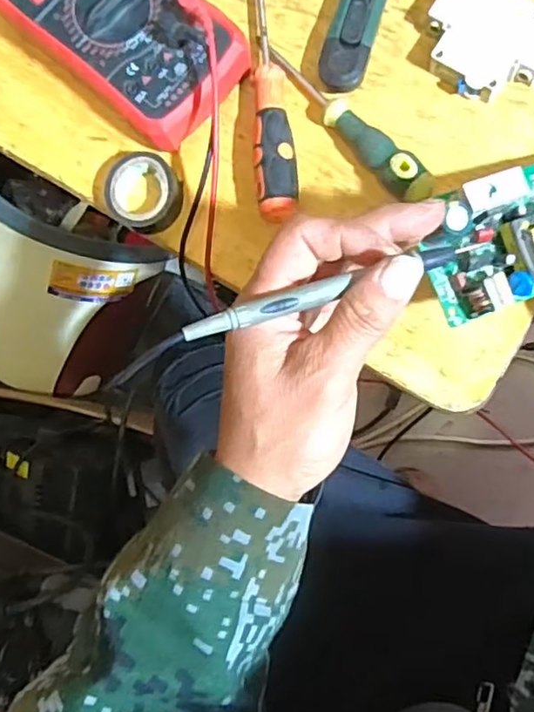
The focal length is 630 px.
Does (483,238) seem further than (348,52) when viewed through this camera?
No

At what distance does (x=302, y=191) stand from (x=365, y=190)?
0.039 metres

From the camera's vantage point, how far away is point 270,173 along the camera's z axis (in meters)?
0.371

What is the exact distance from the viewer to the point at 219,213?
40.2 cm

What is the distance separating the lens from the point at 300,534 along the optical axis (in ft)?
1.006

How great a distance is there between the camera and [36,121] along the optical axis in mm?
436

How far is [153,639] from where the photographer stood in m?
0.281

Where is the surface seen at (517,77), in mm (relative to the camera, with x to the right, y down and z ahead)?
(155, -171, 369)

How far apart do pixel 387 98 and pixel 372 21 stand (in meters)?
0.048

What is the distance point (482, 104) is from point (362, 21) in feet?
0.296

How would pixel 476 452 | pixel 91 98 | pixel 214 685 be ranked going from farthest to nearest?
pixel 476 452, pixel 91 98, pixel 214 685

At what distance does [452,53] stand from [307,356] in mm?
230

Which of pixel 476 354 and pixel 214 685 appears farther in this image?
pixel 476 354

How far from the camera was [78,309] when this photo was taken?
776 millimetres

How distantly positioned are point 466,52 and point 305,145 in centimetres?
11.2

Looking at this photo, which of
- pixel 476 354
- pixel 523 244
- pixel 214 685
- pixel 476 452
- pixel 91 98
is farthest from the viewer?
pixel 476 452

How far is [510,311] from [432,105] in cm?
14.1

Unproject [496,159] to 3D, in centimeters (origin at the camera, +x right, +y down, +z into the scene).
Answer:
(14.4, -12.3, 37.7)

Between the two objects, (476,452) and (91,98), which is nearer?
(91,98)

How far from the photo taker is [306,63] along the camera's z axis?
40.3cm

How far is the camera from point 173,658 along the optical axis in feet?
0.911

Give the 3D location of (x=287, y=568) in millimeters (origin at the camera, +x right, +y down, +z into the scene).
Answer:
(11, 104, 310)

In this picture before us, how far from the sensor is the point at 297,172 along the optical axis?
38.9 cm
